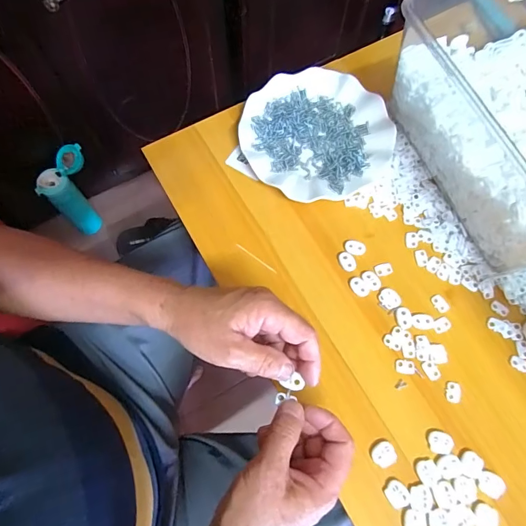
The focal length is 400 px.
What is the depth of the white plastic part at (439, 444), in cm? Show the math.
Edge pixels: (427, 442), (454, 442)
Real span ≈ 2.5 cm
Apparent span = 454 − 427 = 27 px
Distance = focal length × real span ÷ apparent span = 400 × 2.5 ÷ 27 = 37.0 cm
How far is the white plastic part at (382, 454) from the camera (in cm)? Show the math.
Edge pixels: (376, 442), (390, 466)
Real span ≈ 2.6 cm
Apparent span = √((390 − 376)² + (466 − 442)²) = 28 px
Distance = focal length × real span ÷ apparent span = 400 × 2.6 ÷ 28 = 37.1 cm
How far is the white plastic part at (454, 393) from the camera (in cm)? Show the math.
Edge pixels: (453, 381), (453, 403)
Real span ≈ 2.3 cm
Apparent span = 403 − 381 = 22 px
Distance = focal length × real span ÷ apparent span = 400 × 2.3 ÷ 22 = 41.8 cm
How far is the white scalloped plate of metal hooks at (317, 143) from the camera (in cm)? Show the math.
Edge pixels: (238, 134), (396, 134)
Real span ≈ 19.5 cm
Apparent span = 396 − 238 = 158 px
Distance = focal length × real span ÷ apparent span = 400 × 19.5 ÷ 158 = 49.4 cm
